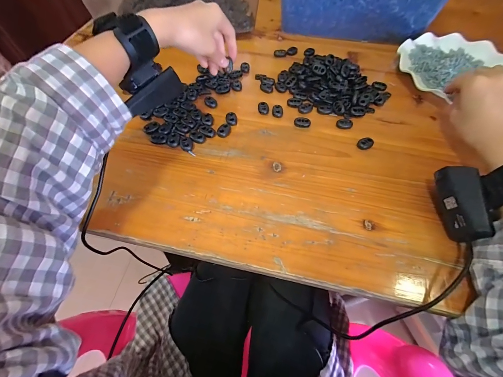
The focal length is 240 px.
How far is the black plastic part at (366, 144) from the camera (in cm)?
30.9
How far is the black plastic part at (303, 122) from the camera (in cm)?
32.7
